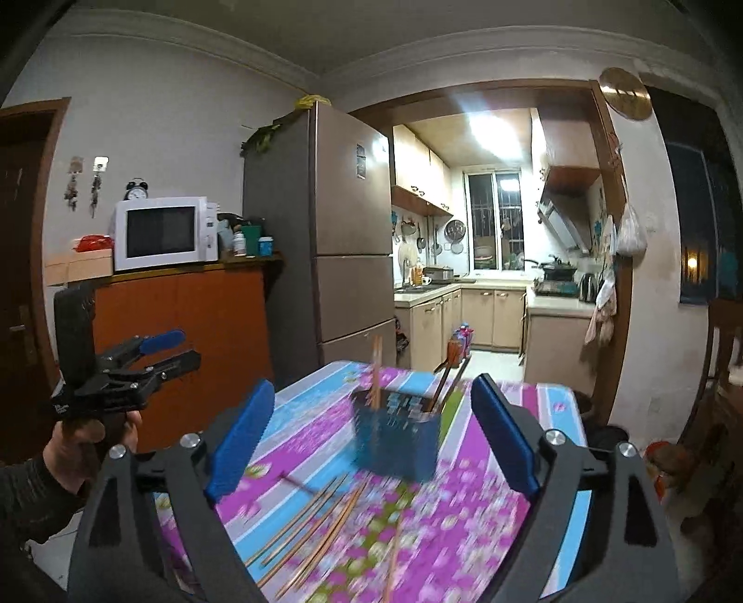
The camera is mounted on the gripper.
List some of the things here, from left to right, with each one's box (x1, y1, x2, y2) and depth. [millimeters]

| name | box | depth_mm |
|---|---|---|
| white microwave | [114, 197, 218, 271] | 714 |
| gray refrigerator | [243, 103, 396, 388] | 1054 |
| blue plastic basket | [352, 390, 441, 483] | 386 |
| silver toaster | [423, 266, 454, 284] | 3143 |
| range hood | [537, 195, 591, 256] | 1770 |
| electric kettle | [579, 273, 598, 303] | 1545 |

